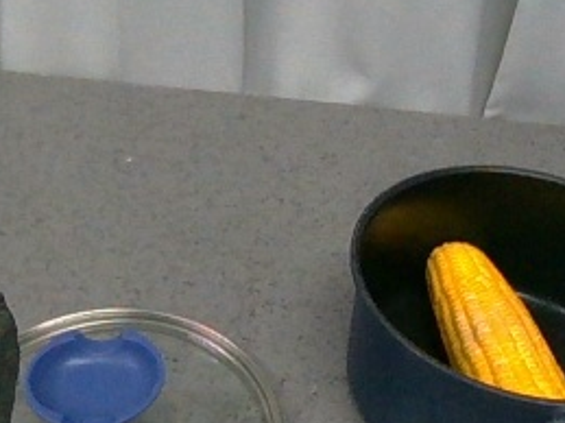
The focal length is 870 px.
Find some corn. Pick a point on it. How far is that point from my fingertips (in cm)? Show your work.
Where the fingertips would meet: at (382, 326), depth: about 10.2 cm
Corn: at (491, 334), depth: about 41.7 cm
Ahead = object depth - fingertip depth = 41.7 - 10.2 = 31.5 cm
Right of the fingertips: about 8.4 cm
Down from the fingertips: about 6.1 cm
Total distance = sqrt(ahead^2 + right^2 + down^2) = sqrt(31.5^2 + 8.4^2 + 6.1^2) = 33.2 cm
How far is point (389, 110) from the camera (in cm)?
71.2
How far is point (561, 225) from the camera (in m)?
0.490
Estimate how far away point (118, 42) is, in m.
0.703
